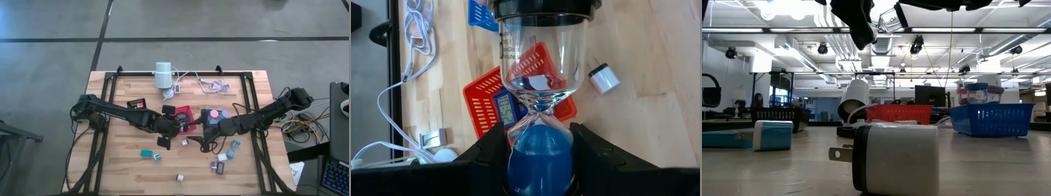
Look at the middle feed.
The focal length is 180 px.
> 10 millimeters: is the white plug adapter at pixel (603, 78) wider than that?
Yes.
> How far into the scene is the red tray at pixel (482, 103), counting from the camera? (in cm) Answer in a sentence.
Along the camera's viewing axis, the red tray at pixel (482, 103) is 30.1 centimeters out.
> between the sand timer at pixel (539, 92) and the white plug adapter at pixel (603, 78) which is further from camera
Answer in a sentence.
Out of the sand timer at pixel (539, 92) and the white plug adapter at pixel (603, 78), the one further from the camera is the white plug adapter.
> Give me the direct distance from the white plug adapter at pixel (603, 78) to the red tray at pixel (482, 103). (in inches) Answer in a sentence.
A straight line from the white plug adapter at pixel (603, 78) to the red tray at pixel (482, 103) would be 7.6 inches long.
